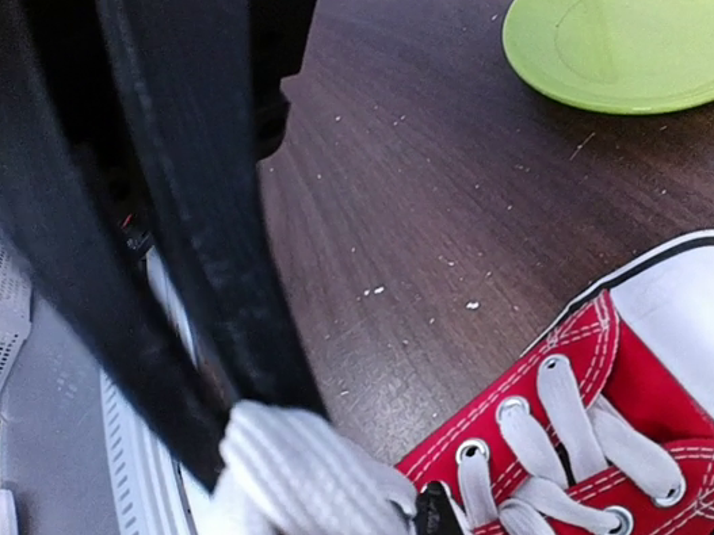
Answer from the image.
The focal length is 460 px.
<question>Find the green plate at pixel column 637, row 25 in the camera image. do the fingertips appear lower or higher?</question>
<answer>Lower.</answer>
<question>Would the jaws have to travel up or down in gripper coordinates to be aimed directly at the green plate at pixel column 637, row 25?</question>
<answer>Up.</answer>
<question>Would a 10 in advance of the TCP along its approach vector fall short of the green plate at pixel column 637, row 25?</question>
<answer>No.</answer>
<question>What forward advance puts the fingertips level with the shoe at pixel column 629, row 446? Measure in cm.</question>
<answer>0.9 cm.</answer>
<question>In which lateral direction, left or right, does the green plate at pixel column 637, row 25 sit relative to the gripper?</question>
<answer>Right.</answer>
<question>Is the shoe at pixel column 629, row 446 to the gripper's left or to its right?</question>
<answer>Right.</answer>
